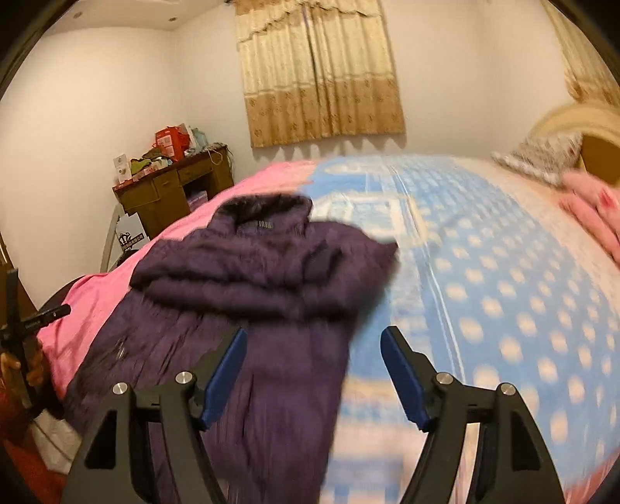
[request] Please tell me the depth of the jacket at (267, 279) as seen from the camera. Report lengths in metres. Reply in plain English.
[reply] The jacket at (267, 279) has a depth from the camera of 0.307 metres.
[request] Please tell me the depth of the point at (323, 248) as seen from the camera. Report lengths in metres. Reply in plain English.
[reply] The point at (323, 248) has a depth from the camera of 0.353 metres.
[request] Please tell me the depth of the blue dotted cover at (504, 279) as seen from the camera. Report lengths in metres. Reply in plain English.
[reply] The blue dotted cover at (504, 279) has a depth from the camera of 0.285 metres.
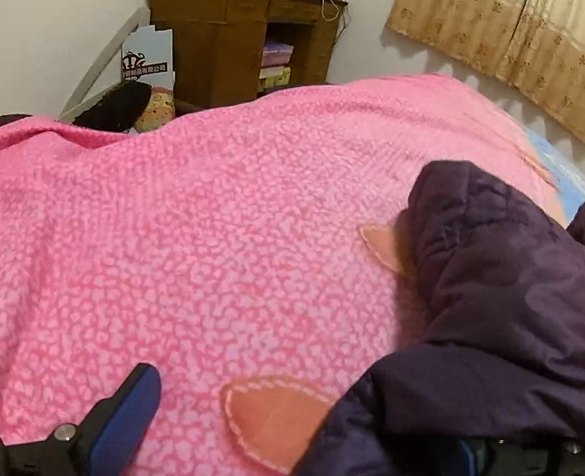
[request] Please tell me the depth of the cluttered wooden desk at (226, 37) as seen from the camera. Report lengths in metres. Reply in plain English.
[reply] The cluttered wooden desk at (226, 37) has a depth from the camera of 1.147 metres.
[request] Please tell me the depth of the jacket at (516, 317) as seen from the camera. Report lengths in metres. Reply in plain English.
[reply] The jacket at (516, 317) has a depth from the camera of 0.076 metres.
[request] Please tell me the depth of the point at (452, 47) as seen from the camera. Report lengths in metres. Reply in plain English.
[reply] The point at (452, 47) has a depth from the camera of 1.454 metres.
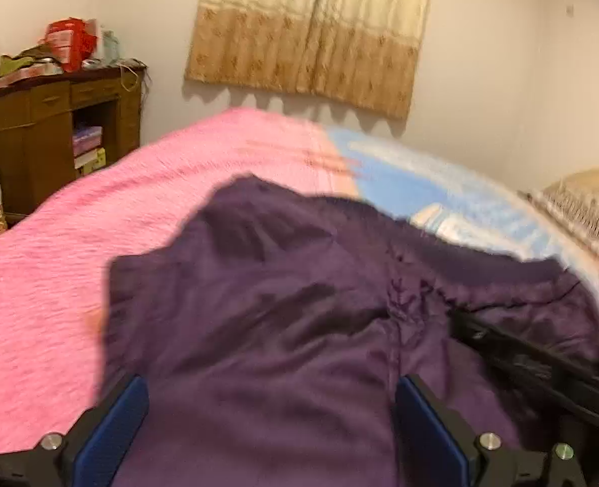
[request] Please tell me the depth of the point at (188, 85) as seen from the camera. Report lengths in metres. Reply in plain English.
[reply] The point at (188, 85) has a depth from the camera of 1.831 metres.
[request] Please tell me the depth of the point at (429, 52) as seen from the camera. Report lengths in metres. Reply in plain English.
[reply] The point at (429, 52) has a depth from the camera of 1.675 metres.
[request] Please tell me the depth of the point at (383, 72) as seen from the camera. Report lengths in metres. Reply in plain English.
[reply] The point at (383, 72) has a depth from the camera of 1.752 metres.
